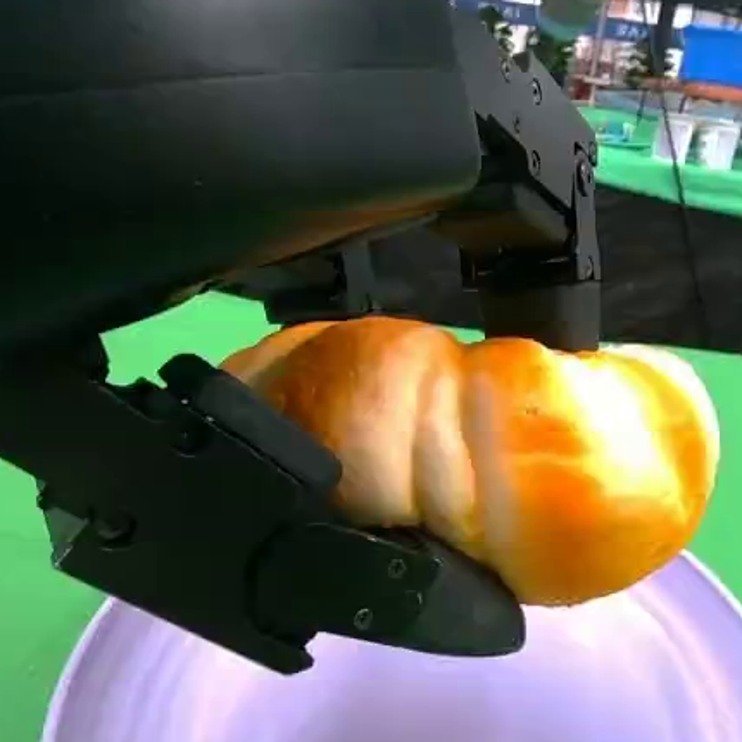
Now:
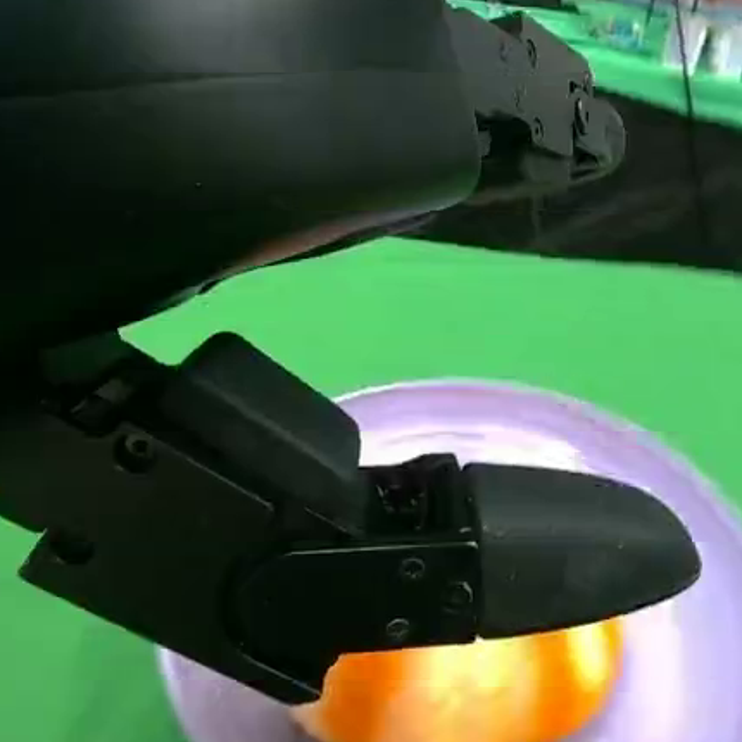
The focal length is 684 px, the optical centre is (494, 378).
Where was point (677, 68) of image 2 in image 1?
[667, 160]
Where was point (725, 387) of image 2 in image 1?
[723, 463]
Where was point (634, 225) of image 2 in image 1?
[630, 313]
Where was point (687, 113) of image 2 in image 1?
[678, 201]
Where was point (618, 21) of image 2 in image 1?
[610, 122]
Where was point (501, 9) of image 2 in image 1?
hidden
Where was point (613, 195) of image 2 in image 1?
[609, 284]
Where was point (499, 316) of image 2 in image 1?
hidden
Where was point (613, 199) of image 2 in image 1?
[609, 287]
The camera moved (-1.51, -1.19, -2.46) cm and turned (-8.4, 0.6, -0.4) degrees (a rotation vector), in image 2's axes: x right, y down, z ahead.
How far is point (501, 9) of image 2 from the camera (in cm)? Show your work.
Match in image 1: hidden, so can't triangulate
Estimated depth ≈ 99.1 cm
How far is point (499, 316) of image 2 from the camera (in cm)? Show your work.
Match in image 1: hidden, so can't triangulate
Estimated depth ≈ 42.3 cm
